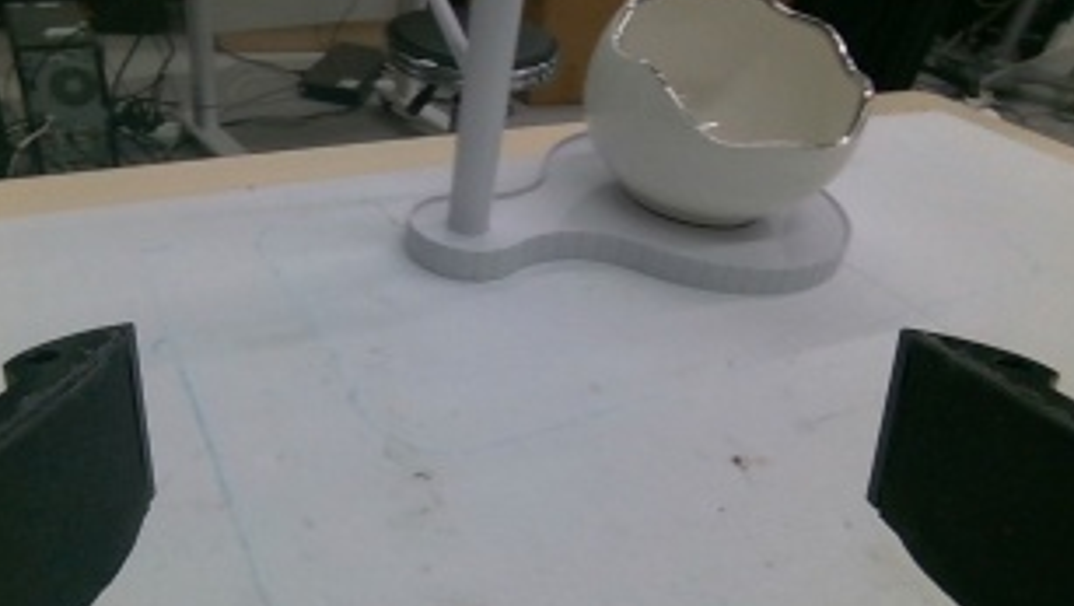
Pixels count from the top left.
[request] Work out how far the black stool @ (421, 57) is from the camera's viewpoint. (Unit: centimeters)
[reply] 125.8 cm
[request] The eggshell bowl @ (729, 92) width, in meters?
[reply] 0.127 m
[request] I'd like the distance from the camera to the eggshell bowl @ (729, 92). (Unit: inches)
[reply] 16.5 in
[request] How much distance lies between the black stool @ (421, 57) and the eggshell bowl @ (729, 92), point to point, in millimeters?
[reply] 910 mm
